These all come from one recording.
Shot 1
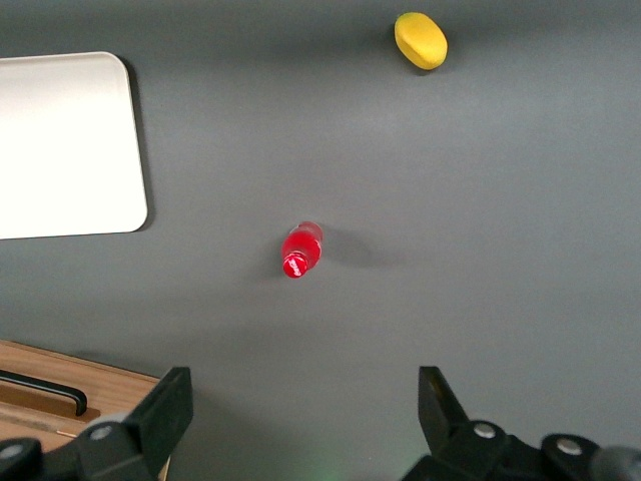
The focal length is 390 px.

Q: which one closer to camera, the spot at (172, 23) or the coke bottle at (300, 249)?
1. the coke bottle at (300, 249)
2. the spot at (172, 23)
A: 1.
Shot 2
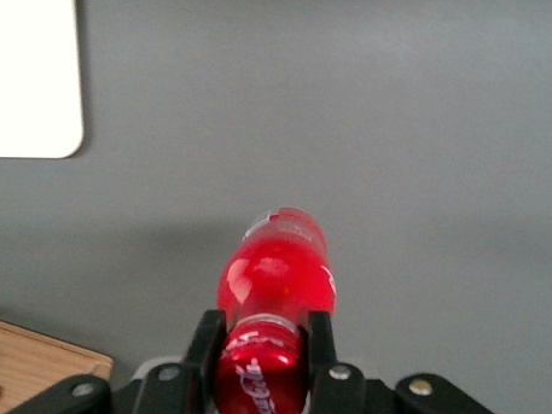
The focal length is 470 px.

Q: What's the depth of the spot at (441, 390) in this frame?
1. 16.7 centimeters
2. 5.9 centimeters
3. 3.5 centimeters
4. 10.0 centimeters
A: 4.
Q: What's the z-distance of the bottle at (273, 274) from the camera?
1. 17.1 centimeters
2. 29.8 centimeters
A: 1.
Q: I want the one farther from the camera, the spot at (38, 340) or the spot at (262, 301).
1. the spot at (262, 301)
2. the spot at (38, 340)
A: 2.
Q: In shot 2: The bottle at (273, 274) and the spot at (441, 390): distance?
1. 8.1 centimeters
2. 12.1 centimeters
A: 1.
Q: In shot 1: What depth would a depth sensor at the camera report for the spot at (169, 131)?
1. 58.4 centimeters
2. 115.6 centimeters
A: 1.
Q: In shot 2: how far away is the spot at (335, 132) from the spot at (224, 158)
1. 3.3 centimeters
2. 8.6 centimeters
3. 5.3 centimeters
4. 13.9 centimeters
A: 4.
